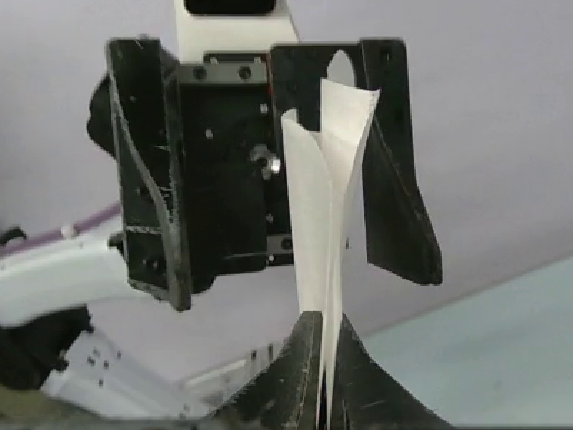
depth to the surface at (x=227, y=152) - 0.258 metres
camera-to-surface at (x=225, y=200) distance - 0.253 metres
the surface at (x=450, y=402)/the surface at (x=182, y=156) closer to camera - the surface at (x=182, y=156)
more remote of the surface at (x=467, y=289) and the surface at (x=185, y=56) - the surface at (x=467, y=289)
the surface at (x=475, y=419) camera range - 0.645 metres
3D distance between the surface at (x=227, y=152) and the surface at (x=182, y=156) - 0.026 metres
